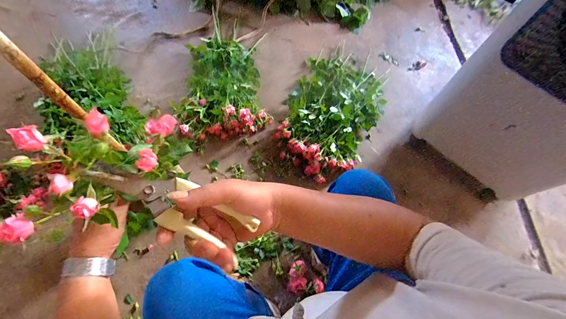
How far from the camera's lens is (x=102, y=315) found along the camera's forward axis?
0.319 metres

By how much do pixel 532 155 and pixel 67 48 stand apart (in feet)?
5.820

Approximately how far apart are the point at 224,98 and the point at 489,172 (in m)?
0.968

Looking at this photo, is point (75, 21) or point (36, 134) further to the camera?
point (75, 21)

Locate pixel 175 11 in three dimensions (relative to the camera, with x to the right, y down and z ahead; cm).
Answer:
(-53.6, -73.8, 135.5)

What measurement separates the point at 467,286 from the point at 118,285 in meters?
0.929

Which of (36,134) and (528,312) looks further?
(36,134)

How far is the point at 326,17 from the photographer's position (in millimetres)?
1365

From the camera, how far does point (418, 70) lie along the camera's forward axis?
4.101 ft

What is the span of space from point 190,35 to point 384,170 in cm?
105.5

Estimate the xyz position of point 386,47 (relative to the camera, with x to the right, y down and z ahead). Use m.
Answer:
(0.487, -0.526, 1.276)

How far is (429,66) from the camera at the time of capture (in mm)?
1251

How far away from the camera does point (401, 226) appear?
0.338 m

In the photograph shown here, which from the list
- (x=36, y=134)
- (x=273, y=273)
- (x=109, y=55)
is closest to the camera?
(x=36, y=134)

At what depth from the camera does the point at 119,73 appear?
1102mm

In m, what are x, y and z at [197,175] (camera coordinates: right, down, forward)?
(-0.320, 0.061, 1.012)

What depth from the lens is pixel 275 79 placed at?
119.3cm

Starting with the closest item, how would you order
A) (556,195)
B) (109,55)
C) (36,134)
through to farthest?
(36,134)
(556,195)
(109,55)

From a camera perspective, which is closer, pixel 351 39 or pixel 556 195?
pixel 556 195

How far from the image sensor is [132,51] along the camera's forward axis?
3.974 feet

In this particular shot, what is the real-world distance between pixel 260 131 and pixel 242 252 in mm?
448

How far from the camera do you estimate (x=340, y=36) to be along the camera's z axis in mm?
1326

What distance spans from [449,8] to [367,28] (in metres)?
0.583
